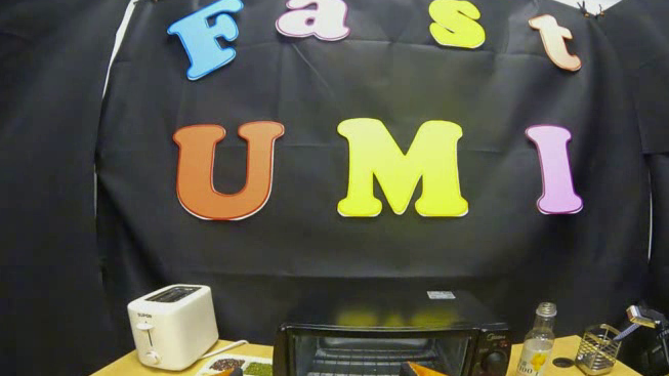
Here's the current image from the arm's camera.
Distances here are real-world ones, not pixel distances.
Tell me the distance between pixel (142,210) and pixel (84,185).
20.6 centimeters
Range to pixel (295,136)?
88.8 centimeters
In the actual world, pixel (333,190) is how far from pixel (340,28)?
59.2 centimeters
